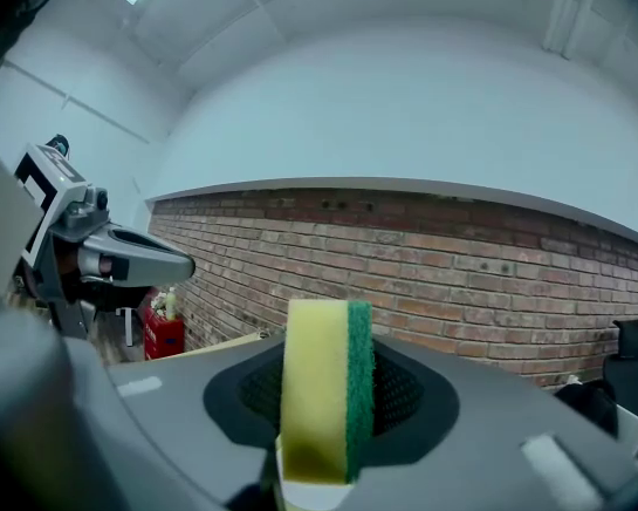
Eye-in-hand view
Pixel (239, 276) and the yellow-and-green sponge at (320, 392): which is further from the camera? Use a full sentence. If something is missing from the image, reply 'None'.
Between pixel (239, 276) and the yellow-and-green sponge at (320, 392), the one lying at greater depth is pixel (239, 276).
